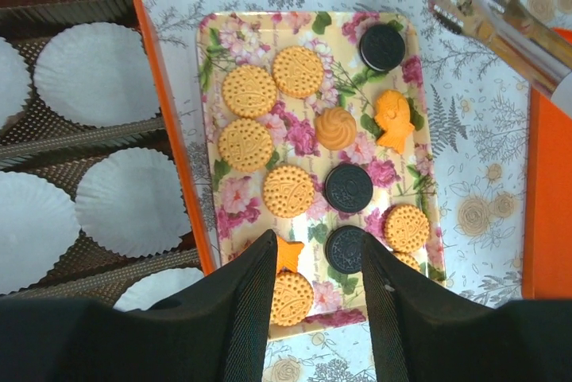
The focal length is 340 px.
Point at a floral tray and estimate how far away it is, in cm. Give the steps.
Pixel: (240, 37)
Edges: (212, 179), (431, 154)
Span in pixels = √((431 - 212)² + (179 - 154)²) = 220 px
Physical span ≈ 21.4 cm
Depth = focal length × physical span / span in pixels = 340 × 21.4 / 220 = 33.1 cm
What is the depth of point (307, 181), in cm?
31.4
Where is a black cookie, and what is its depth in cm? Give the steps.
Pixel: (347, 187)
Edges: (324, 188), (372, 188)
Span in pixels = 372 - 324 = 48 px
Physical span ≈ 4.7 cm
Depth = focal length × physical span / span in pixels = 340 × 4.7 / 48 = 33.3 cm
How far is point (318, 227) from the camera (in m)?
0.327
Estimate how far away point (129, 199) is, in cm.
28.4
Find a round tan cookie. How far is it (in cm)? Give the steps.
Pixel: (249, 87)
Edges: (237, 67), (260, 114)
Span in pixels = √((260 - 237)² + (114 - 67)²) = 52 px
Physical span ≈ 4.7 cm
Depth = focal length × physical span / span in pixels = 340 × 4.7 / 52 = 30.7 cm
